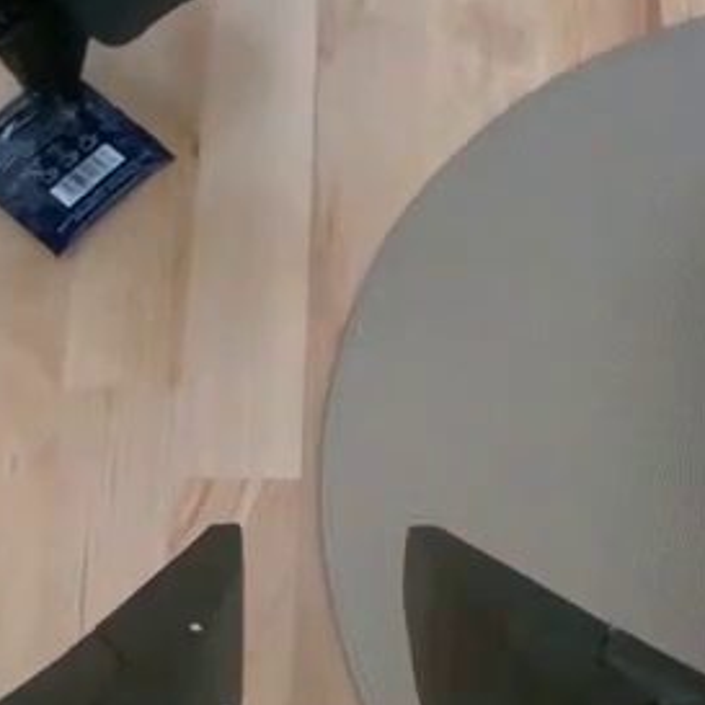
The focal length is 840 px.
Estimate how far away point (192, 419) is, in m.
0.31
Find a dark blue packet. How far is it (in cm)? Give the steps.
Location: (58, 158)
Edge pixels: (9, 210), (113, 106)
Size in pixels = sqrt((113 - 9)**2 + (210 - 106)**2) = 147 px
True size ~ 6.1 cm
Depth = focal length * true size / size in pixels = 840 * 6.1 / 147 = 34.9 cm
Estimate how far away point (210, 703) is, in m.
0.07
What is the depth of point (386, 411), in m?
0.30
